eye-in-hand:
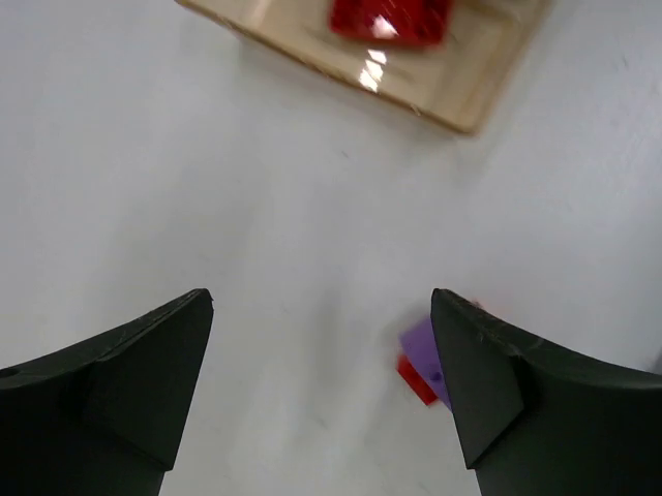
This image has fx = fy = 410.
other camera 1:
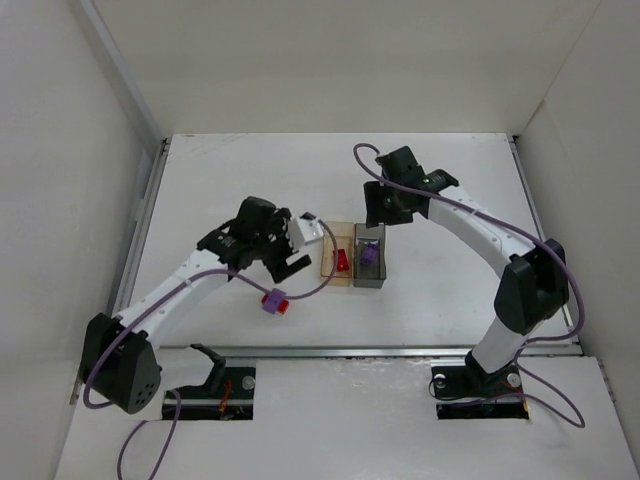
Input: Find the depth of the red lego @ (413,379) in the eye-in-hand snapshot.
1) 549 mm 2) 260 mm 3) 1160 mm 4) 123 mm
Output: 2
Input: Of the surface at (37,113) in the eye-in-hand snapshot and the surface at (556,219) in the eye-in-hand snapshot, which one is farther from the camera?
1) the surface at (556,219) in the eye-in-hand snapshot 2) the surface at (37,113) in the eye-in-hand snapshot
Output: 2
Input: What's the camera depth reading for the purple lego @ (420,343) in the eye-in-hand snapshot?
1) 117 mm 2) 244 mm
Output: 2
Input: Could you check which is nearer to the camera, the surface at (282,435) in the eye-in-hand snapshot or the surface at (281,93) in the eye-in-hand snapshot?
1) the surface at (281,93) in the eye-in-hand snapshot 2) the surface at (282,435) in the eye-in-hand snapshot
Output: 1
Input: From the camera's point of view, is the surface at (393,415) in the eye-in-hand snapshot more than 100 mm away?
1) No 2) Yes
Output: 2
